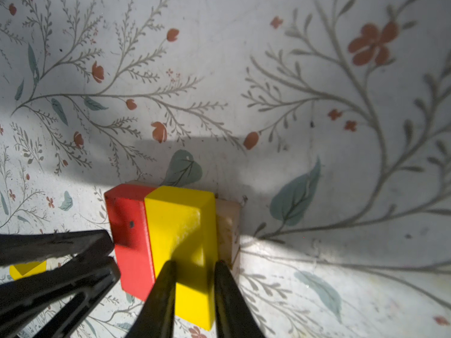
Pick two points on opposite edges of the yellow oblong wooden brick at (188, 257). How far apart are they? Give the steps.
Actual span ≈ 3.2 cm
Edge pixels: (153, 260), (217, 256)
Span in the image = √((217 − 153)² + (260 − 256)²) = 64 px
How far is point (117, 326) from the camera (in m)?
0.20
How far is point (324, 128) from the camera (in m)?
0.08
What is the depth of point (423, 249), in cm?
7.4
